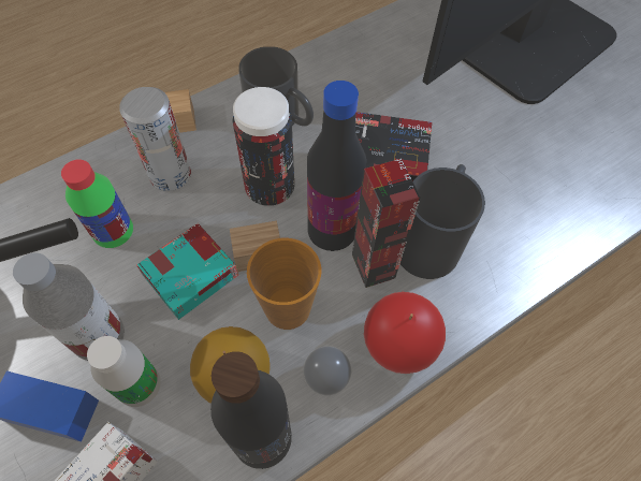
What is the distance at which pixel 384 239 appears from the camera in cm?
55.1

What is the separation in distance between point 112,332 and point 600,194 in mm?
608

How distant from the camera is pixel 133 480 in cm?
51.9

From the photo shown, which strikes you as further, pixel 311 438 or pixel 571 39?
pixel 571 39

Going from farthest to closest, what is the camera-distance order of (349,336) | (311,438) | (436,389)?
(436,389), (349,336), (311,438)

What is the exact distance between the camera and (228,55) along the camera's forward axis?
6.208ft

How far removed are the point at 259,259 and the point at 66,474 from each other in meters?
0.260

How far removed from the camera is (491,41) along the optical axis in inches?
32.71

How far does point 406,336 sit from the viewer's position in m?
0.537

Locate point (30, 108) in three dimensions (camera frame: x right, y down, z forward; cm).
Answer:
(-91.8, -41.6, 176.5)

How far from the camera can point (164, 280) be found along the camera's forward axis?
61.4 centimetres

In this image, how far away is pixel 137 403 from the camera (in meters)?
0.563

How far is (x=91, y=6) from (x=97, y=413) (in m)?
1.849

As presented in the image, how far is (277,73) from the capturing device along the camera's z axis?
75.1cm

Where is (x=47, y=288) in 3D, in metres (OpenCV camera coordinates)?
(-0.235, 0.041, 0.478)

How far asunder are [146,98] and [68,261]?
0.216 meters

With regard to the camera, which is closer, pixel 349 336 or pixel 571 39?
pixel 349 336
